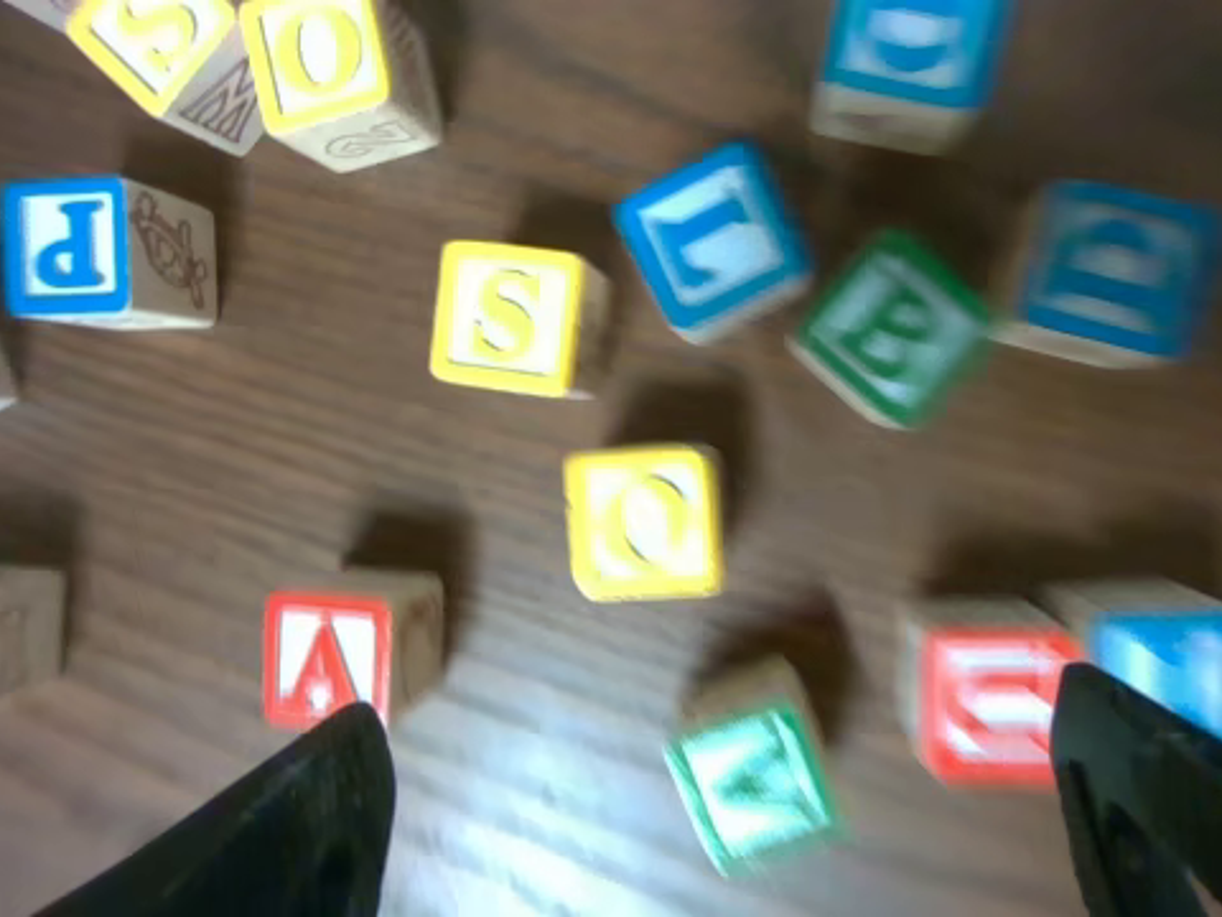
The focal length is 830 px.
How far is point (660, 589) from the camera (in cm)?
17.3
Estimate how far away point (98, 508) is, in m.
0.22
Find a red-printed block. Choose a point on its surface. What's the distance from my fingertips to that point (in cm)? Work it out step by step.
Where the fingertips would meet: pixel (692, 758), depth ≈ 9.5 cm
Red-printed block: pixel (994, 671), depth ≈ 16.6 cm
Ahead = object depth - fingertip depth = 16.6 - 9.5 = 7.1 cm
Right of the fingertips ≈ 6.1 cm
Down from the fingertips ≈ 0.9 cm
Total distance = √(ahead² + right² + down²) = √(7.1² + 6.1² + 0.9²) = 9.4 cm
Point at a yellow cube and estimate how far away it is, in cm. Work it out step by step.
Pixel: (642, 492)
Edge pixels: (568, 527), (720, 519)
Span in pixels = √((720 - 568)² + (527 - 519)²) = 152 px
True span ≈ 3.2 cm
Depth = focal length × true span / span in pixels = 830 × 3.2 / 152 = 17.5 cm
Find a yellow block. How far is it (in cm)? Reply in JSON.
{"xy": [151, 39], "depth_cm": 17.8}
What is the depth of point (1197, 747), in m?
0.07
